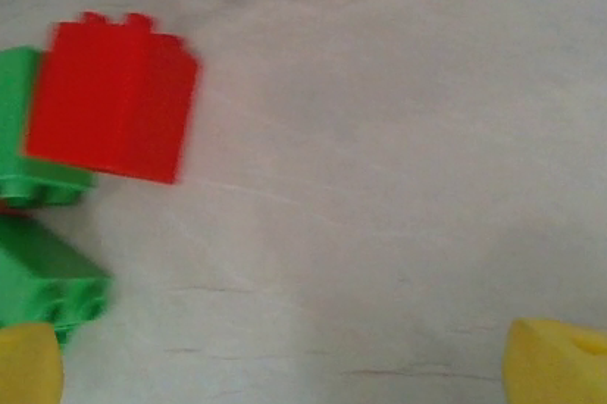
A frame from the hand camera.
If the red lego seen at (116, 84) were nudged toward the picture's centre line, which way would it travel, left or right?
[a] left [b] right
b

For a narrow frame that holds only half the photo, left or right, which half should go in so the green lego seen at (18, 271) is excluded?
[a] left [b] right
b

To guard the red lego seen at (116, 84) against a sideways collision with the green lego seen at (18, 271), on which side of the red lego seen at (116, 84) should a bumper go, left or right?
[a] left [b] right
a

